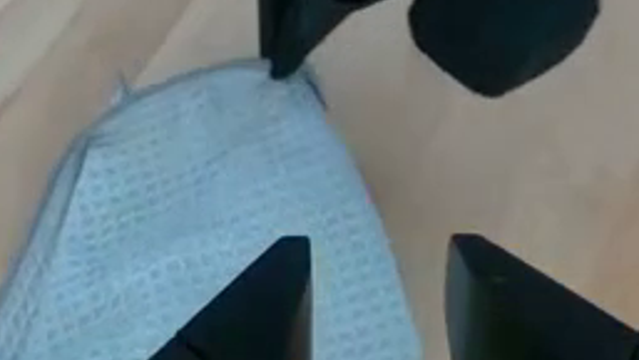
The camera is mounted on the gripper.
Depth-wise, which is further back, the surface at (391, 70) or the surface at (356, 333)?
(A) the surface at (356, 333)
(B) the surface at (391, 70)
B
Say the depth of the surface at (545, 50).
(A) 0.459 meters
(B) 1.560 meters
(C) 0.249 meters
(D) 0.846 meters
C
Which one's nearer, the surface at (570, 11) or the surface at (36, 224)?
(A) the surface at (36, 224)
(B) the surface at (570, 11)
B
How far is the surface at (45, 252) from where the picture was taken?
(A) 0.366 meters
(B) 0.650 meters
A
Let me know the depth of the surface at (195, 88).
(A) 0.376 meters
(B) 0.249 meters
A
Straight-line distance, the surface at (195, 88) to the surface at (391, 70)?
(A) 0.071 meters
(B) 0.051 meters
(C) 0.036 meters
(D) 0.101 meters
D
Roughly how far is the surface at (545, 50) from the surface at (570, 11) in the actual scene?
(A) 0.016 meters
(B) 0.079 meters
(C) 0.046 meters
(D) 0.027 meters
A
